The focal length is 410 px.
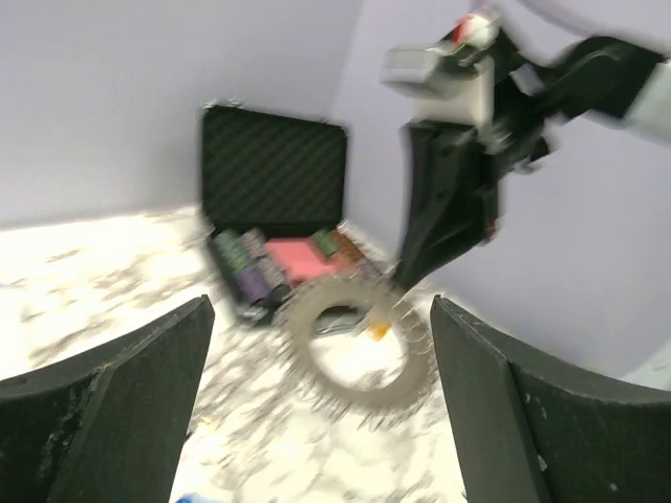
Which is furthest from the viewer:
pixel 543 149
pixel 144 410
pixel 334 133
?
pixel 334 133

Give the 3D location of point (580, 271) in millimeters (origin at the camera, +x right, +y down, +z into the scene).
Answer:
(434, 28, 731)

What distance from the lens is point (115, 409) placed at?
86 millimetres

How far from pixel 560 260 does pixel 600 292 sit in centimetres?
8.5

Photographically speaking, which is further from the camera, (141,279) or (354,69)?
(354,69)

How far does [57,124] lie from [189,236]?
25.3 cm

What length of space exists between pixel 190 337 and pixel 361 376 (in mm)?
479

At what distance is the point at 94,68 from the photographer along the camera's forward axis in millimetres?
574

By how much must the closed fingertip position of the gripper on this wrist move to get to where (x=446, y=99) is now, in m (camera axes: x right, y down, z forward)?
(0.084, -0.133, 0.147)

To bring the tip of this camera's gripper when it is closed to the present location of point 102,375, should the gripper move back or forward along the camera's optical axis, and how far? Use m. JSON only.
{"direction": "back", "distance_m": 0.068}

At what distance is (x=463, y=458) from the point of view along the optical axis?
0.376 ft

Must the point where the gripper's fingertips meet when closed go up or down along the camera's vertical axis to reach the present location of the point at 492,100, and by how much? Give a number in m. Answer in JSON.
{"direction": "up", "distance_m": 0.133}

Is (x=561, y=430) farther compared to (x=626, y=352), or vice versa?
(x=626, y=352)

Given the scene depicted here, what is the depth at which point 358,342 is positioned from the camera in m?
0.636

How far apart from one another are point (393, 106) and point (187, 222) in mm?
492

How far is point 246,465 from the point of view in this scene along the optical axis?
42.1 centimetres

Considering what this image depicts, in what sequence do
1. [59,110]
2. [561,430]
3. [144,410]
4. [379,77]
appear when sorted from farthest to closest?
[379,77]
[59,110]
[144,410]
[561,430]

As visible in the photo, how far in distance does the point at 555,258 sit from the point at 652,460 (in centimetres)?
78.8

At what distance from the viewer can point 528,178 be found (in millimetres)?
746

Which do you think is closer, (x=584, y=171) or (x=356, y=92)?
(x=584, y=171)

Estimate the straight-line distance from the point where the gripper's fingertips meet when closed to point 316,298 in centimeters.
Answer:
13.9

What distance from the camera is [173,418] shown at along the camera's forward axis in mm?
115

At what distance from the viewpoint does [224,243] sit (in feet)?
2.181

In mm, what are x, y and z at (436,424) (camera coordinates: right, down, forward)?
(132, 226, 548)

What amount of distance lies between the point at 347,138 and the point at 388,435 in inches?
22.11

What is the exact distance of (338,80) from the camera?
0.947 m

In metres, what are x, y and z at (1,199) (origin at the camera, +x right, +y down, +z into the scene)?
(-0.479, -0.081, 0.578)
